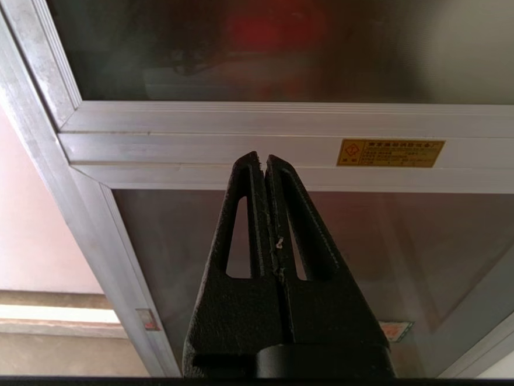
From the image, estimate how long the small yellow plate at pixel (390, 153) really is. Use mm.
93
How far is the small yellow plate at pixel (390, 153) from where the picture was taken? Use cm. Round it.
35
